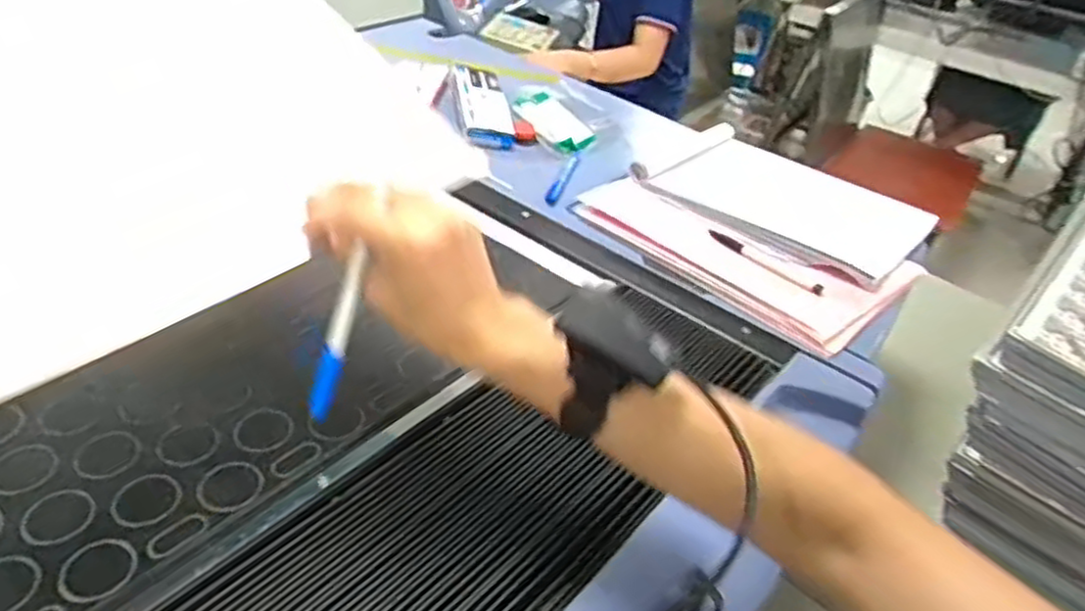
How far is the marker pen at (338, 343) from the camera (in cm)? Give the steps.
Edge pixels: (363, 244), (315, 422)
Physical span across the view ~ 11.5 cm
Span in pixels = sqrt((363 - 315)**2 + (422 - 244)**2) = 184 px
Focal length ~ 730 px
Depth = focal length * physical span / span in pixels = 730 * 11.5 / 184 = 45.6 cm
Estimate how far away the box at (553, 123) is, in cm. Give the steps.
Edge pixels: (520, 90), (583, 148)
Physical span across the view ~ 12.3 cm
Span in pixels = sqrt((583 - 520)**2 + (148 - 90)**2) = 86 px
Depth = focal length * physical span / span in pixels = 730 * 12.3 / 86 = 104.4 cm
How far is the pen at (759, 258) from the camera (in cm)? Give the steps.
Edge pixels: (709, 229), (824, 289)
Physical span across the view ~ 13.5 cm
Span in pixels = sqrt((824 - 709)**2 + (289 - 229)**2) = 130 px
Depth = focal length * physical span / span in pixels = 730 * 13.5 / 130 = 75.8 cm
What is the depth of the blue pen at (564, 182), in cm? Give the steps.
Edge pixels: (579, 152), (547, 204)
Physical span across the view ~ 7.4 cm
Span in pixels = sqrt((579 - 547)**2 + (204 - 152)**2) = 61 px
Depth = focal length * physical span / span in pixels = 730 * 7.4 / 61 = 88.6 cm
